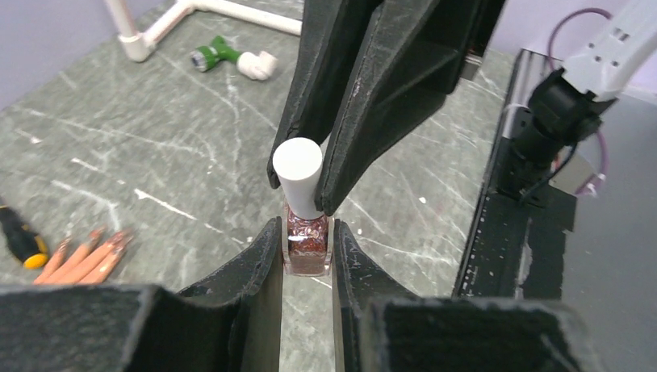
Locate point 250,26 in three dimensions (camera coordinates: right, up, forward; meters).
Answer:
(-0.156, 0.319, 0.693)

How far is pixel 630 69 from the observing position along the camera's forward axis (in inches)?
15.09

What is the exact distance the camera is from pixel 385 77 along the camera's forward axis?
0.104 meters

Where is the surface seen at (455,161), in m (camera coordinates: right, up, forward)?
(0.197, 0.037, 0.540)

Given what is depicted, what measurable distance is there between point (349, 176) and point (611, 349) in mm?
468

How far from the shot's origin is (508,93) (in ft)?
2.098

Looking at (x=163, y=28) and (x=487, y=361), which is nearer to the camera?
(x=487, y=361)

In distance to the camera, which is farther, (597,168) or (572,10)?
(572,10)

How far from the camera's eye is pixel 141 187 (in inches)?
18.59

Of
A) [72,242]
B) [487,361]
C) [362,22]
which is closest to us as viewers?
[487,361]

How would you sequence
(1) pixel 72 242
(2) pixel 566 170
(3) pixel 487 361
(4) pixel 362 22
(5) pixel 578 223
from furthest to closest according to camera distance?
(2) pixel 566 170
(5) pixel 578 223
(1) pixel 72 242
(4) pixel 362 22
(3) pixel 487 361

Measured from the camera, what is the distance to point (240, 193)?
18.91 inches

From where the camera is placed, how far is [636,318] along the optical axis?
0.422m

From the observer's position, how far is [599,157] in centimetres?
56.2

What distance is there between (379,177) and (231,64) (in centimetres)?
34.3

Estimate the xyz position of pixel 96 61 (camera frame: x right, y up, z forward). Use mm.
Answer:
(-407, 218, 604)

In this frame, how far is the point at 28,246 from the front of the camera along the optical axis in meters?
0.388

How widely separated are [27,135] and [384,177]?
0.528m

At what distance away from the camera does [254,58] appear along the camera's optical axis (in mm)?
580

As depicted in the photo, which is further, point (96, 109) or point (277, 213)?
point (96, 109)

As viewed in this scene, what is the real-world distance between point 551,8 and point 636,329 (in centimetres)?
55.4

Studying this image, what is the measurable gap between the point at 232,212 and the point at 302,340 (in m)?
0.185

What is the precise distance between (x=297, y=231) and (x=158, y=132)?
0.473m
